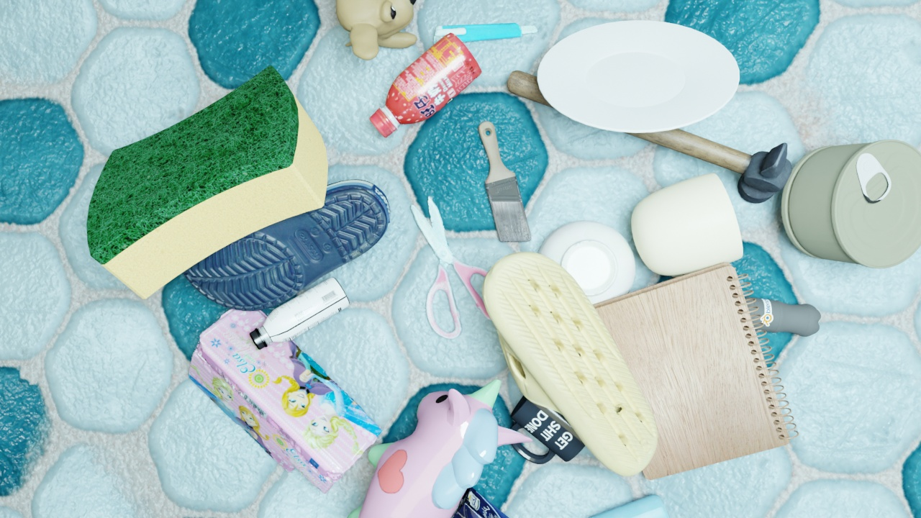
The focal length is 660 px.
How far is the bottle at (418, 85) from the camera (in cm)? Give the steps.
Edge pixels: (376, 128), (468, 49)
Actual span ≈ 14.2 cm
Span in pixels = √((468 − 376)² + (128 − 49)²) = 121 px
Depth = focal length × actual span ÷ span in pixels = 660 × 14.2 ÷ 121 = 77.5 cm
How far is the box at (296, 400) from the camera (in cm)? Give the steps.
Edge pixels: (209, 326), (353, 464)
Actual span ≈ 23.9 cm
Span in pixels = √((353 − 209)² + (464 − 326)²) = 199 px
Depth = focal length × actual span ÷ span in pixels = 660 × 23.9 ÷ 199 = 79.3 cm
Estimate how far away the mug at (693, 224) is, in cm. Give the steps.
Edge pixels: (634, 243), (736, 214)
Actual span ≈ 11.5 cm
Span in pixels = √((736 − 634)² + (243 − 214)²) = 106 px
Depth = focal length × actual span ÷ span in pixels = 660 × 11.5 ÷ 106 = 71.6 cm
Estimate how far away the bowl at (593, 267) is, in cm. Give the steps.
Edge pixels: (560, 226), (627, 292)
Actual span ≈ 10.5 cm
Span in pixels = √((627 − 560)² + (292 − 226)²) = 94 px
Depth = focal length × actual span ÷ span in pixels = 660 × 10.5 ÷ 94 = 73.7 cm
